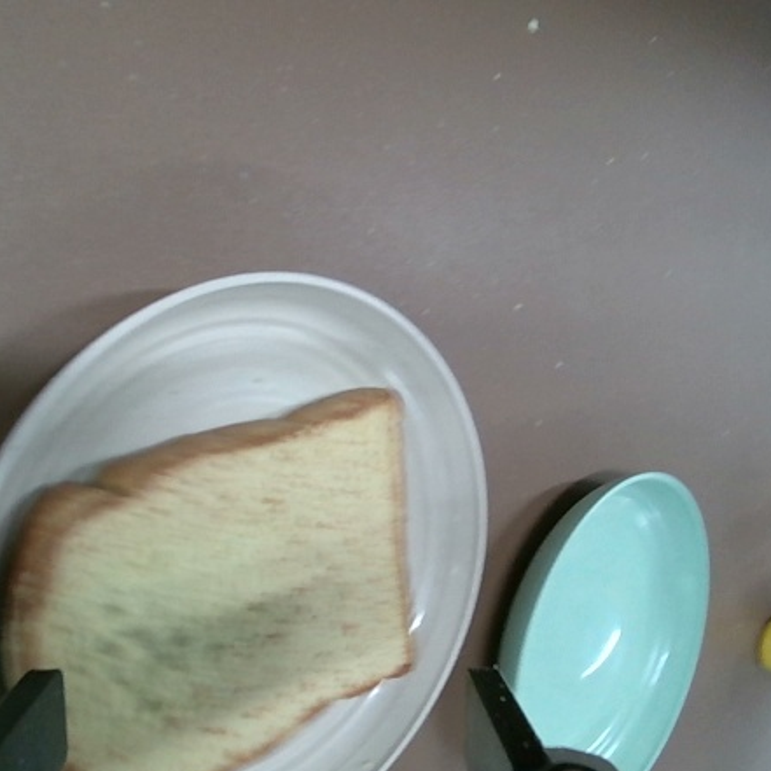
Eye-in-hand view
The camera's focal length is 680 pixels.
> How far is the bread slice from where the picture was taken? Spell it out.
Twenty-one centimetres.
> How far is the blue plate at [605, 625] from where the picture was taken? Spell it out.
Forty centimetres.
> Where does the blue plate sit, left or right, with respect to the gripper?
Right.
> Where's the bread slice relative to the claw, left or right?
Left.
